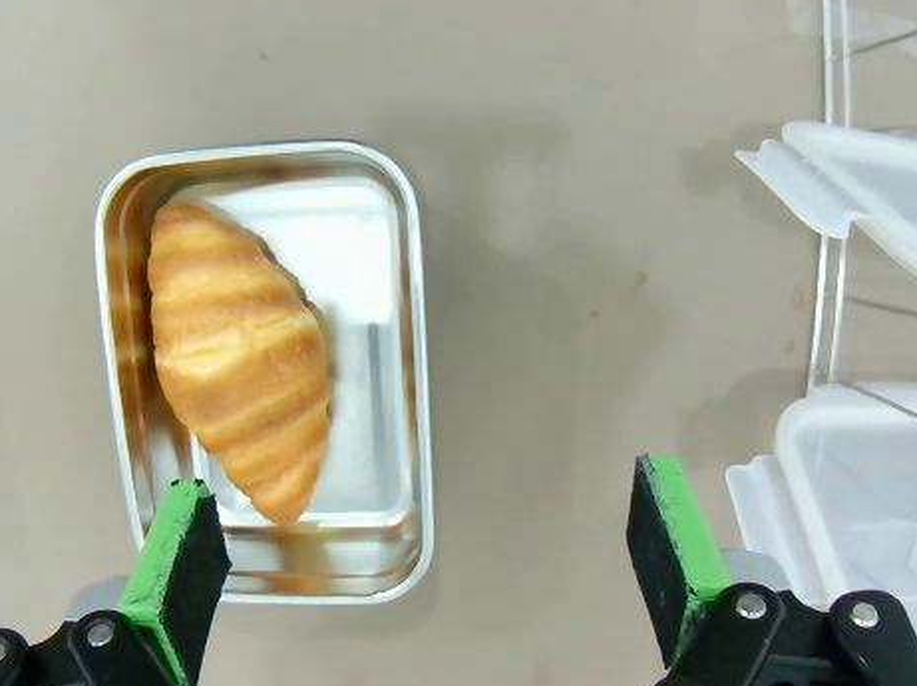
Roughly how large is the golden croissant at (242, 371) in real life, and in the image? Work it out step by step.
Actual size ≈ 12.1 cm
Opposite edges: (230, 222), (254, 504)
Size in the image = √((254 − 230)² + (504 − 222)²) = 283 px
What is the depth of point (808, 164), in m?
0.21
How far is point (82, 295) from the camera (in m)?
0.33
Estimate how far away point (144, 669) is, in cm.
8.3
